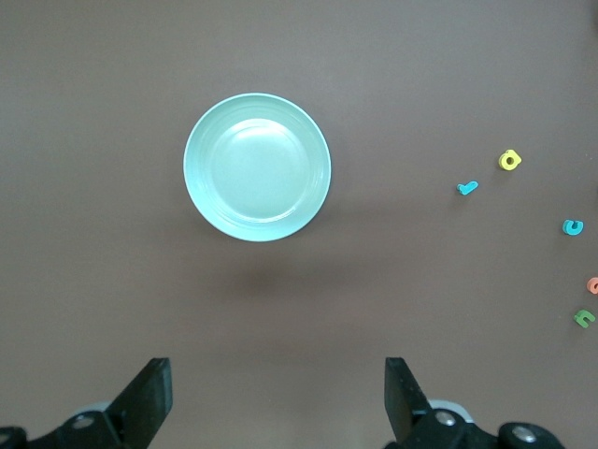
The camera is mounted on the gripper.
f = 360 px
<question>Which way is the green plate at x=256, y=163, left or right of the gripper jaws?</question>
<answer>left</answer>
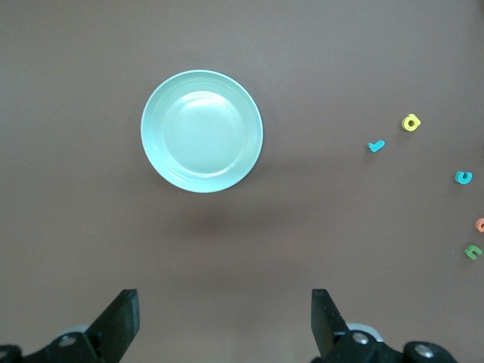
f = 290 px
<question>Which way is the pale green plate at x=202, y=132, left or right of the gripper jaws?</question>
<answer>left</answer>
